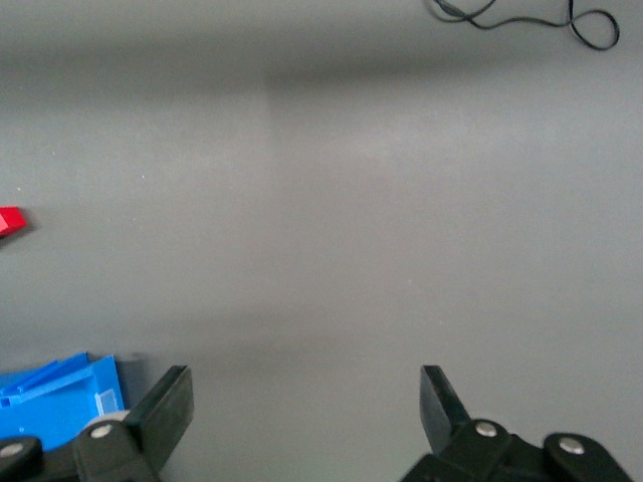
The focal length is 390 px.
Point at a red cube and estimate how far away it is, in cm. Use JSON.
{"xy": [9, 220], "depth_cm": 60.5}
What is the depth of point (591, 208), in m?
0.59
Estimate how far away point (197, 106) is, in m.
0.60
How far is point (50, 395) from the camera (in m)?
0.65
